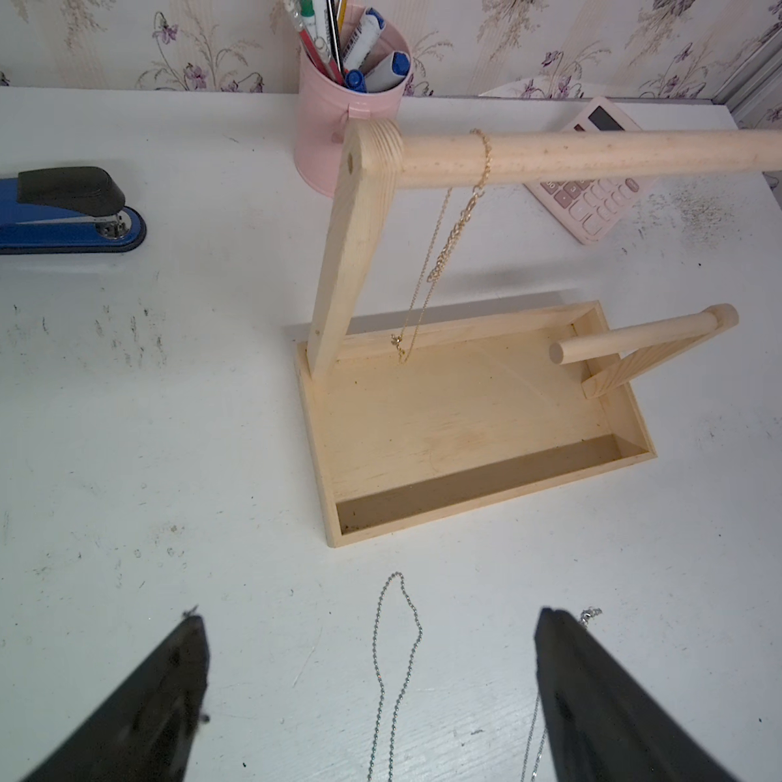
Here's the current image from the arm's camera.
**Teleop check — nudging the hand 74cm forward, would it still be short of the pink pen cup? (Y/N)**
N

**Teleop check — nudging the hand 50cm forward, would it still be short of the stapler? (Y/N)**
N

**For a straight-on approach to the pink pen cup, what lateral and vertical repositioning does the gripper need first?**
Left by 4.0cm and up by 11.7cm

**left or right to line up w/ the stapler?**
Left

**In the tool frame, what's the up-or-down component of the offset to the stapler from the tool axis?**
Up by 4.9cm

